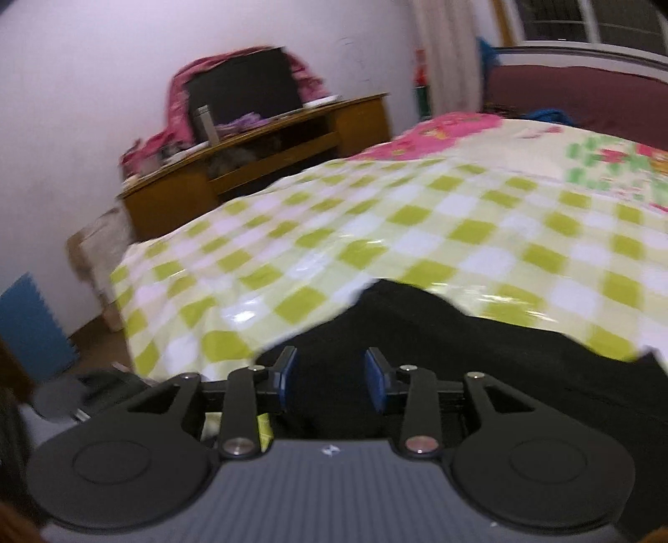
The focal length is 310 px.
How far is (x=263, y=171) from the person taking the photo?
4.022 ft

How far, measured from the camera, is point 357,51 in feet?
5.573

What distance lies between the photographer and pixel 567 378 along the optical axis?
17.3cm

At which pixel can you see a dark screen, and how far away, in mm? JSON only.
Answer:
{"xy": [245, 96], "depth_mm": 1340}

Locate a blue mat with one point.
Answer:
[33,325]

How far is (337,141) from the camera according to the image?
53.42 inches

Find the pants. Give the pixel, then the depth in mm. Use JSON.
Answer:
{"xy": [480, 359], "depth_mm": 193}

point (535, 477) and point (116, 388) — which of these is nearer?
point (535, 477)

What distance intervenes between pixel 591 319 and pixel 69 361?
1.917 metres

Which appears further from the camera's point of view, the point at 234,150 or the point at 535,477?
the point at 234,150

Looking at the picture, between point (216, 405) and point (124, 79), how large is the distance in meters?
1.736

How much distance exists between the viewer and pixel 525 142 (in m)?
0.696

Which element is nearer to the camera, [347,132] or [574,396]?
[574,396]

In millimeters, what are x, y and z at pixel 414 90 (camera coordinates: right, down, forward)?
(682, -1489, 2063)

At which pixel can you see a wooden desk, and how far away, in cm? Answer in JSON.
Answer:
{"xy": [292, 142], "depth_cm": 137.4}

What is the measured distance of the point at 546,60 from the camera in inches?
50.35

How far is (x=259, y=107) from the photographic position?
1391mm

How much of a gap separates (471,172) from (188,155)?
42.70 inches

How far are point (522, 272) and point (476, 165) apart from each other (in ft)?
1.261

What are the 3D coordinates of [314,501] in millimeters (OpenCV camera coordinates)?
(-2, 37, 42)

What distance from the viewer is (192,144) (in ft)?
4.093
